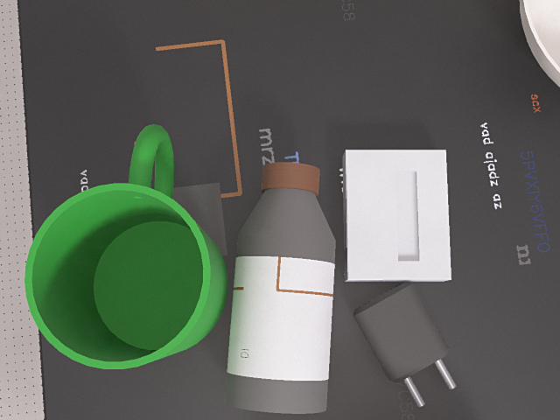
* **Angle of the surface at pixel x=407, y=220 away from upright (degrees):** 90
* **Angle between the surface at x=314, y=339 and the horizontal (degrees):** 41
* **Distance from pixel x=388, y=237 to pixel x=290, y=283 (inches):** 3
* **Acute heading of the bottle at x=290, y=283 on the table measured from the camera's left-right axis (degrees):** 86
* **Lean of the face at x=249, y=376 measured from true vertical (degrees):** 59
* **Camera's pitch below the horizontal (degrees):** 81
